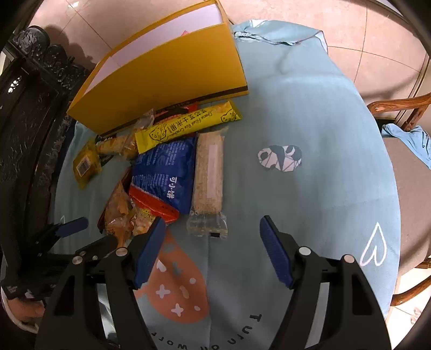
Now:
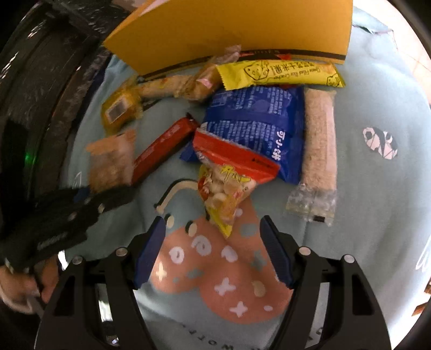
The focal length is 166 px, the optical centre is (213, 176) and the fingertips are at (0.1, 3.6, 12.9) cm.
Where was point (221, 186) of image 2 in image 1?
[140, 220]
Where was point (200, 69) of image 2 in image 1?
[129, 134]
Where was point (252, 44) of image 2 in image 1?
[167, 101]
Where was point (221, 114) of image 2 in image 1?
[139, 170]
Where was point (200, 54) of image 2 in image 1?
[131, 117]
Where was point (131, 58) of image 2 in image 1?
[88, 123]
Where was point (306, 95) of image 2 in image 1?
[198, 141]
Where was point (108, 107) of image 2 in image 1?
[77, 163]
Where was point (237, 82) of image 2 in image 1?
[145, 146]
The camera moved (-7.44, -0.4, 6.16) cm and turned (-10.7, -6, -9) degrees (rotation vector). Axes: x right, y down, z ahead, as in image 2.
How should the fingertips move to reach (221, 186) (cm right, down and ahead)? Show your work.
In image 1: (140, 220)
Lens distortion: too large to triangulate
Estimated depth ≈ 12.2 cm
Right of the camera = (x - centre x) × depth / focal length = (221 - 213) × 12.2 / 166 = 0.6 cm
Down from the camera = (y - centre y) × depth / focal length = (186 - 176) × 12.2 / 166 = 0.7 cm
Offset = (right, down, depth) - fingertips = (0.6, 0.7, 12.2) - (0.1, 3.6, 12.9) = (0.5, -2.9, -0.7) cm
If I closed now, would that point be between the fingertips? no
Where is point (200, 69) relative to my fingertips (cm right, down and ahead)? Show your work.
In image 1: (129, 134)
Lens distortion: too large to triangulate
Estimated depth ≈ 15.3 cm
Right of the camera ≈ -1.4 cm
Down from the camera ≈ -11.6 cm
Offset = (right, down, depth) - fingertips = (-1.4, -11.6, 15.3) - (0.1, 3.6, 12.9) = (-1.5, -15.2, 2.4) cm
If I closed now, would that point be between the fingertips? no
